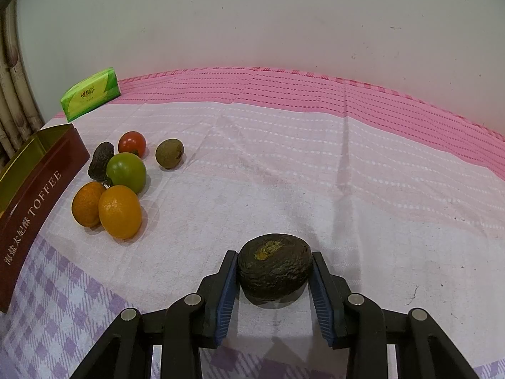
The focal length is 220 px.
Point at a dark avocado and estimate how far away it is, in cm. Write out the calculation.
Position in the image: (275, 264)
Opposite edges: (237, 267), (311, 267)
Span in pixels = 311 - 237 = 74 px
Real span ~ 3.6 cm
Distance from the camera = focal length * real span / span in pixels = 220 * 3.6 / 74 = 10.7 cm
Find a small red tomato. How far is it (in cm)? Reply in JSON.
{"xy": [132, 141], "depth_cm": 17.4}
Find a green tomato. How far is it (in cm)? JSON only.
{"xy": [126, 169], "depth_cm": 14.1}
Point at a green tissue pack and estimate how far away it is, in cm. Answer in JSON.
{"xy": [100, 88], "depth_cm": 28.9}
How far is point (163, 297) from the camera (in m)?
0.109
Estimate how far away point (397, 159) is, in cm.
18.9
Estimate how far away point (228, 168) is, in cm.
17.7
